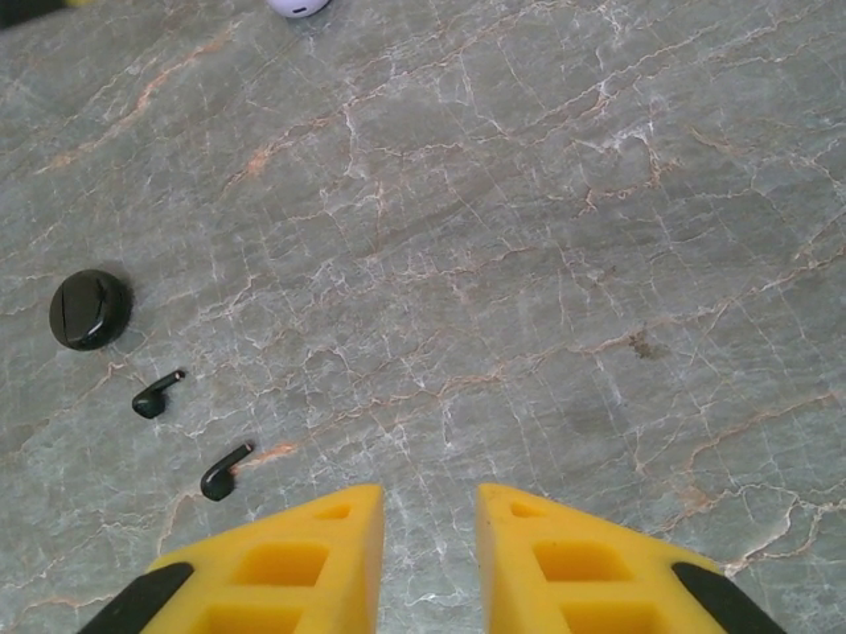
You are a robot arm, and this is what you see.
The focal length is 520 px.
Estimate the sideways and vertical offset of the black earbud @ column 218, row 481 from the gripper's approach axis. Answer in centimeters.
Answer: Left 10.7 centimeters / down 12.0 centimeters
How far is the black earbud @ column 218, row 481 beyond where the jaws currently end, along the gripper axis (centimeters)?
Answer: 12.9 centimeters
